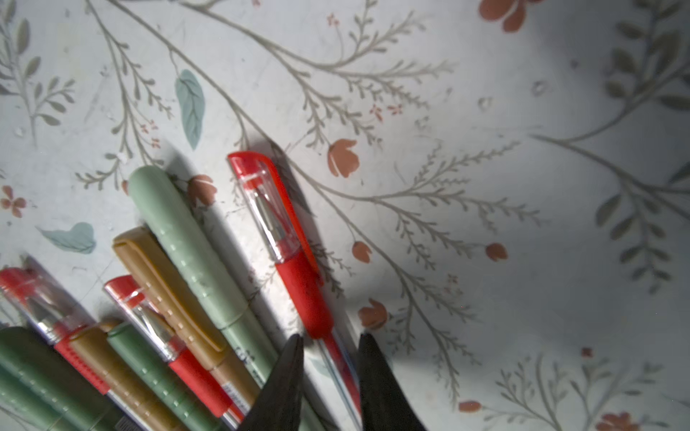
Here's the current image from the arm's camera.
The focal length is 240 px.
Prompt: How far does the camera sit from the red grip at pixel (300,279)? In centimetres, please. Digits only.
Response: 8.4

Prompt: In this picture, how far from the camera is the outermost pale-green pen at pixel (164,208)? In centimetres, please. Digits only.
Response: 8.1

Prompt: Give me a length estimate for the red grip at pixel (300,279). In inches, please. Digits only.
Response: 1.2

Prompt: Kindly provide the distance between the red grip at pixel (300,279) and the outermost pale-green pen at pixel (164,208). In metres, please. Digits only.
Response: 0.051

